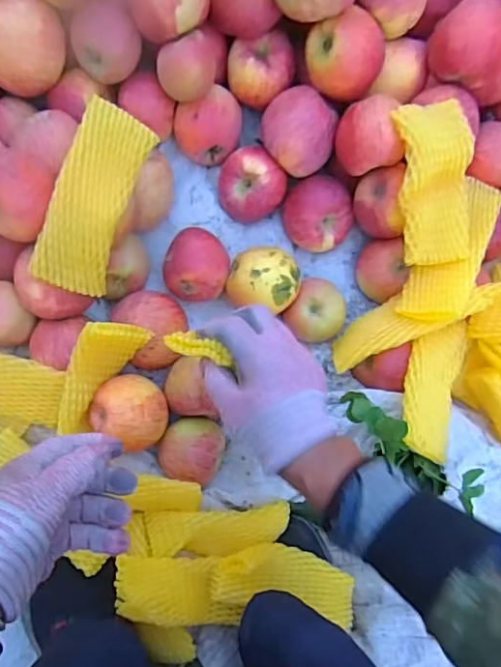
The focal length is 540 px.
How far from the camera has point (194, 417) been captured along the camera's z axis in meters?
0.533

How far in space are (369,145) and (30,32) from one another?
31.4cm

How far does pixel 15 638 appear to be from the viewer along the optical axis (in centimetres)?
50.1

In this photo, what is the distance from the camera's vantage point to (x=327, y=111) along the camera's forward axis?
1.748 feet

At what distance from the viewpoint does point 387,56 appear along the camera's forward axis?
0.535 metres

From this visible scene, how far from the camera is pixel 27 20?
494 mm

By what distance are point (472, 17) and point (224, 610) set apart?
23.14 inches

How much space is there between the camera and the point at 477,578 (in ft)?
0.985

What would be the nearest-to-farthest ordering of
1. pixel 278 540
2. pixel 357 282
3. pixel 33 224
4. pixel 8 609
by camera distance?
1. pixel 8 609
2. pixel 33 224
3. pixel 278 540
4. pixel 357 282

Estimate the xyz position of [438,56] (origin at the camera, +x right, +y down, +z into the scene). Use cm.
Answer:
(17.0, -24.8, 52.5)

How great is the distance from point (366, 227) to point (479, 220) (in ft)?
0.363

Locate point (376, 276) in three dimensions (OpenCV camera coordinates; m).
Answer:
(0.133, -0.058, 0.587)

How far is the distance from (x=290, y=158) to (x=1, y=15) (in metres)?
0.278

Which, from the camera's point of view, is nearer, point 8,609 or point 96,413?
point 8,609

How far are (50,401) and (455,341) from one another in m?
0.410

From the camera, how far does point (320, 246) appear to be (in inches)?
23.21

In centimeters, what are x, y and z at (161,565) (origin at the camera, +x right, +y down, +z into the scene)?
(-8.3, 21.5, 48.1)

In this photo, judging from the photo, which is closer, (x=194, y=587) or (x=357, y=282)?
(x=194, y=587)

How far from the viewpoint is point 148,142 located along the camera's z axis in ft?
1.571

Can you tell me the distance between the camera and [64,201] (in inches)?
18.30

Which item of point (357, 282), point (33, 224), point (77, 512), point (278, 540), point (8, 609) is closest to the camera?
point (8, 609)

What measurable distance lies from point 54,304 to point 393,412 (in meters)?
0.345

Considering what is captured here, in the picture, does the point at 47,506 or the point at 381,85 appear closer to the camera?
the point at 47,506
